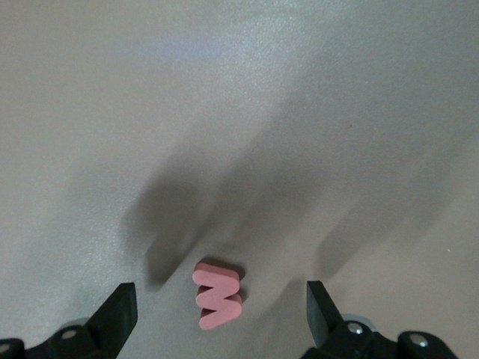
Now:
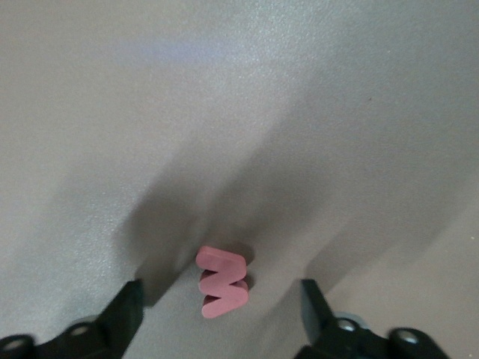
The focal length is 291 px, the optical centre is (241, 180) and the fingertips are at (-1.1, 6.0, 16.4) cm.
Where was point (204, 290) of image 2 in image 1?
[201, 304]
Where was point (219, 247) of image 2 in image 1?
[214, 263]
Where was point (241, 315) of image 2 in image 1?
[236, 325]
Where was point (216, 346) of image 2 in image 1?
[214, 354]
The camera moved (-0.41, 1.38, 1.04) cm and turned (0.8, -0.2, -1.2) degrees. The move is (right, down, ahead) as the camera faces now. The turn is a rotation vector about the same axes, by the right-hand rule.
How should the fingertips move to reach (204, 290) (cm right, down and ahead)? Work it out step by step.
Match in image 1: (201, 304)
Lens distortion: small
Corrected for the turn = (201, 304) rotated by (-0.8, 0.2, 1.2) degrees = (199, 308)
Shift in y = 308 - 290 = 18 px
Pixels from centre = 308 - 180 = 128 px
Depth = (focal length * move down - pixels from centre * move ahead) / shift = (291 * 1.38 - 128 * 1.04) / 18 = (401.58 - 133.12) / 18 = 268.46 / 18 = 14.9 cm
Right of the camera = (x - centre x) * depth / focal length = (204 - 241) * 14.9 / 291 = -1.9 cm
Down from the camera = (y - centre y) * depth / focal length = (290 - 180) * 14.9 / 291 = 5.6 cm
From the fingertips = (right, down, depth) - fingertips = (-1.9, 5.6, 14.9) - (-1.1, 6.0, 16.4) = (-0.8, -0.4, -1.5) cm
Between the fingers? yes
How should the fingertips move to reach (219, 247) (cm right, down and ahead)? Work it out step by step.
Match in image 1: (214, 263)
Lens distortion: small
Corrected for the turn = (214, 263) rotated by (-0.8, 0.2, 1.2) degrees = (213, 267)
Shift in y = 267 - 247 = 20 px
Pixels from centre = 267 - 180 = 87 px
Depth = (focal length * move down - pixels from centre * move ahead) / shift = (291 * 1.38 - 87 * 1.04) / 20 = (401.58 - 90.48) / 20 = 311.1 / 20 = 15.6 cm
Right of the camera = (x - centre x) * depth / focal length = (219 - 241) * 15.6 / 291 = -1.2 cm
Down from the camera = (y - centre y) * depth / focal length = (247 - 180) * 15.6 / 291 = 3.6 cm
From the fingertips = (right, down, depth) - fingertips = (-1.2, 3.6, 15.6) - (-1.1, 6.0, 16.4) = (-0.1, -2.4, -0.8) cm
Between the fingers? no
